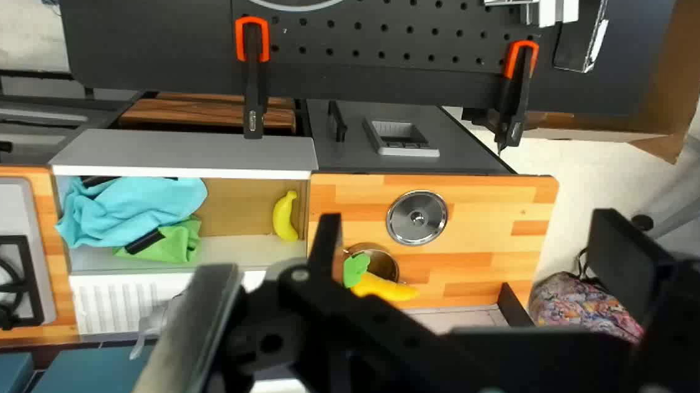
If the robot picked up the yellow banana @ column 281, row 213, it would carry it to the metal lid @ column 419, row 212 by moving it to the right in the frame.
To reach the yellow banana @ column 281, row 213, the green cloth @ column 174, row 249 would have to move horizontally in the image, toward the right.
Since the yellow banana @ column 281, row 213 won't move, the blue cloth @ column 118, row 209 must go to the right in the image to meet it.
